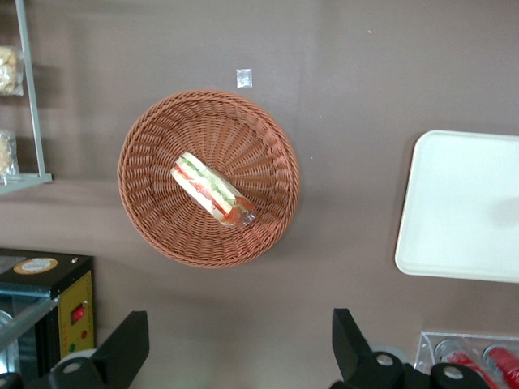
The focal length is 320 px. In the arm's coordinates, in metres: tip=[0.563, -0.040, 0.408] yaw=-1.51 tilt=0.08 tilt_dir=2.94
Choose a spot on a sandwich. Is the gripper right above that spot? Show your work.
Sandwich: pixel (220, 198)
Where the gripper would land: (257, 175)
Error right in the image ≈ -0.050 m
Error up in the image ≈ -0.018 m
Image right, in the arm's axes = (cos(yaw), sin(yaw)) = (cos(-1.51), sin(-1.51)) = (0.061, -0.998)
Image up, in the arm's axes = (-sin(yaw), cos(yaw)) = (0.998, 0.061)
Move = error right × image right + error up × image up = -0.050 × (0.061, -0.998) + (-0.018) × (0.998, 0.061) = (-0.021, 0.049) m
Goal = tip + move = (0.563, -0.040) + (-0.021, 0.049) = (0.542, 0.009) m
Distance to move = √((-0.021)² + 0.049²) = 0.053 m
Lined up (within 0.02 m)? 0.053 ≥ 0.02, so no
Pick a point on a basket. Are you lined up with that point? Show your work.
Basket: pixel (219, 126)
Where the gripper would land: (257, 175)
Error right in the image ≈ -0.063 m
Error up in the image ≈ 0.084 m
Image right, in the arm's axes = (cos(yaw), sin(yaw)) = (cos(-1.51), sin(-1.51)) = (0.061, -0.998)
Image up, in the arm's axes = (-sin(yaw), cos(yaw)) = (0.998, 0.061)
Move = error right × image right + error up × image up = -0.063 × (0.061, -0.998) + 0.084 × (0.998, 0.061) = (0.080, 0.068) m
Goal = tip + move = (0.563, -0.040) + (0.080, 0.068) = (0.643, 0.028) m
Distance to move = √(0.080² + 0.068²) = 0.105 m
Lined up (within 0.02 m)? 0.105 ≥ 0.02, so no
